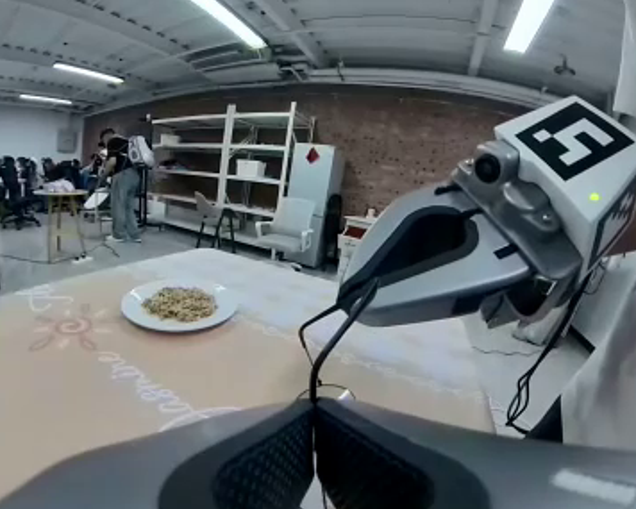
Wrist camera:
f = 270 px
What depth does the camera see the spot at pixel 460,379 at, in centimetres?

Around 28cm.

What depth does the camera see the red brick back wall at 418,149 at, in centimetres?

Around 332cm.

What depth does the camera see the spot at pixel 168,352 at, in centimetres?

Around 24cm.

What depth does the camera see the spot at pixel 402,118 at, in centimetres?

Around 334cm.

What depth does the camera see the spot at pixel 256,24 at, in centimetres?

Around 259cm.

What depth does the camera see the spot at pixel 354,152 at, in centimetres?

Around 361cm.

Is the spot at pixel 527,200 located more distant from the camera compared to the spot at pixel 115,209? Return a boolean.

False

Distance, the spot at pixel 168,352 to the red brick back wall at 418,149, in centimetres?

Around 373cm.

